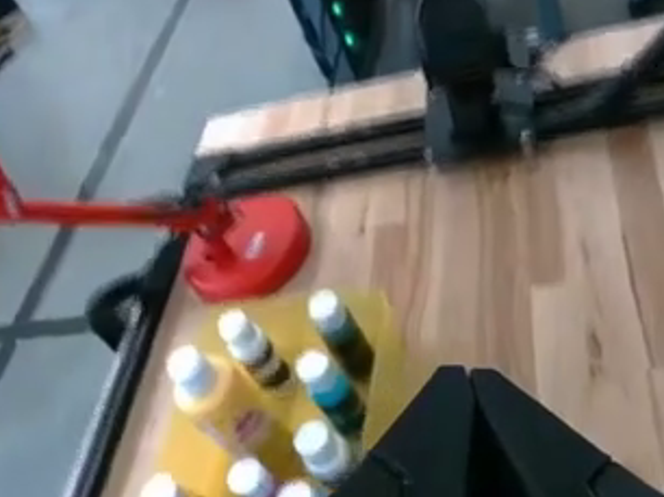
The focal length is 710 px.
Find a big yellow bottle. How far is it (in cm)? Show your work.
Pixel: (220, 402)
Edges: (214, 441), (256, 389)
Apparent span = sqrt((256 - 214)^2 + (441 - 389)^2) = 67 px
Actual span: about 4.9 cm
Depth = focal length * actual span / apparent span = 710 * 4.9 / 67 = 51.9 cm
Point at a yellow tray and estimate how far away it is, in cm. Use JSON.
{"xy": [192, 456], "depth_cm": 65.2}
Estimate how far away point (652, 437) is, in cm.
54.4
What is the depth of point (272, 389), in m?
0.656
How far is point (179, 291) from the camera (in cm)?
80.5
